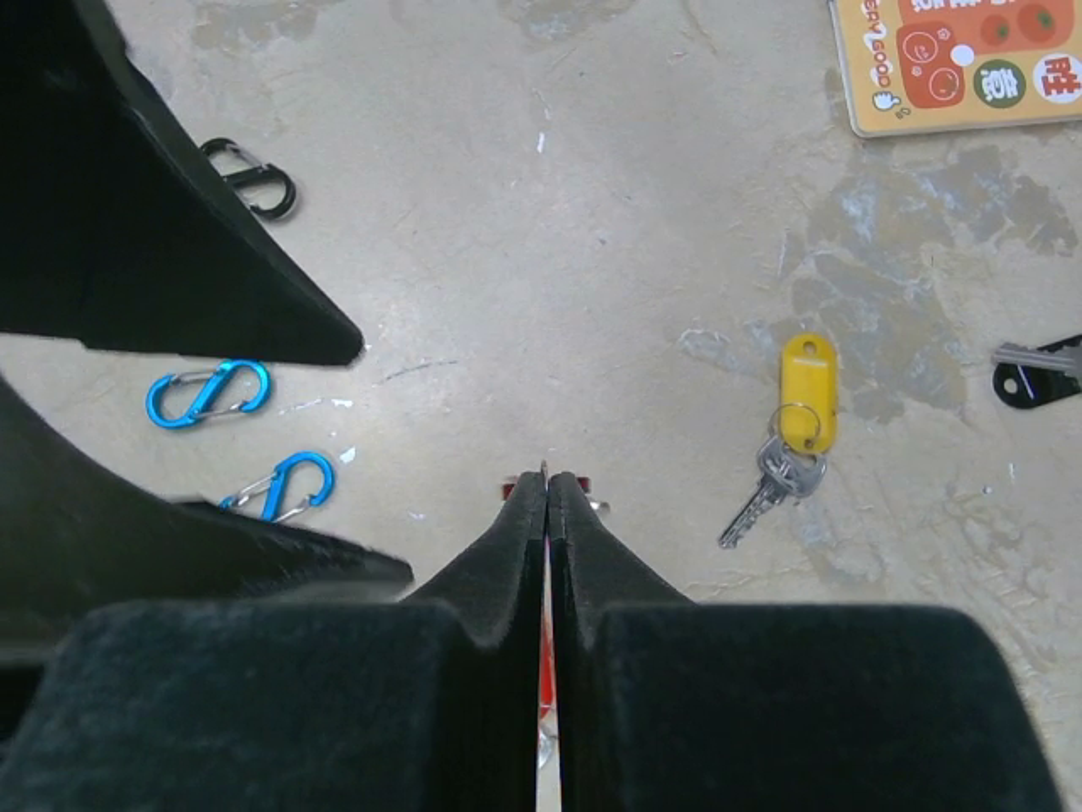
In a NumPy image array indexed as img[row, col] with row 0 at the top, is the row index of the black clip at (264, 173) larger than that of the yellow-tagged key at (808, 359)?
A. no
B. yes
A
If a laser dot intended for the yellow-tagged key at (808, 359) fell on the black clip, would the dot be off to the left or right of where it should be?
A. right
B. left
B
To increase the gap between the yellow-tagged key at (808, 359) and the black clip by moving only the yellow-tagged key at (808, 359), do I sweep it left or right in the image?
A. left
B. right
B
